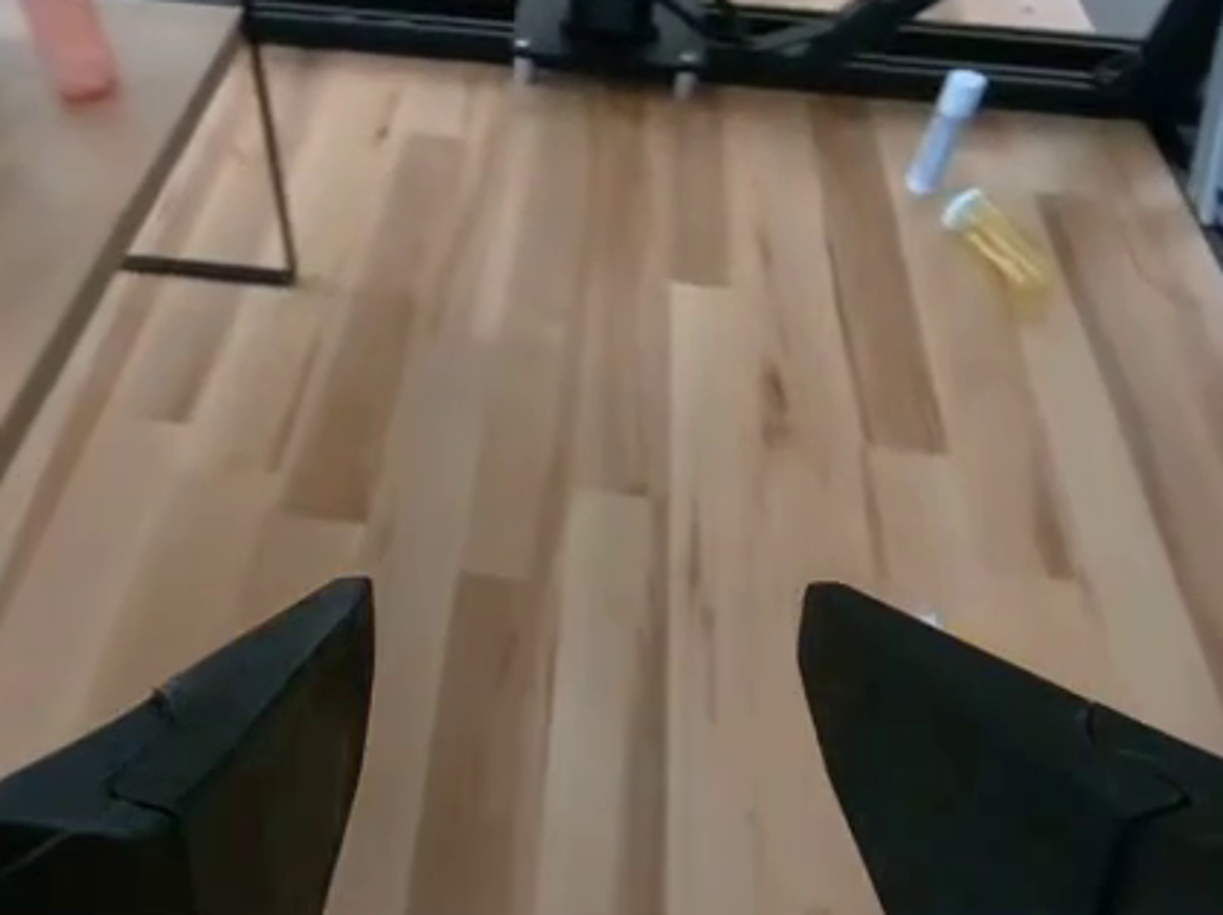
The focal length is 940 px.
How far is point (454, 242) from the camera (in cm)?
52.8
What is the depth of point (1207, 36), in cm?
57.5
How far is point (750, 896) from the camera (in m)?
0.33
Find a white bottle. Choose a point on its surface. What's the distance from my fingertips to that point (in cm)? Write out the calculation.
Where the fingertips would meet: at (607, 629), depth ≈ 11.0 cm
White bottle: at (963, 91), depth ≈ 51.9 cm
Ahead = object depth − fingertip depth = 51.9 − 11.0 = 40.9 cm
Right of the fingertips ≈ 23.6 cm
Down from the fingertips ≈ -22.6 cm
Total distance = √(ahead² + right² + down²) = √(40.9² + 23.6² + (-22.6)²) = 52.4 cm
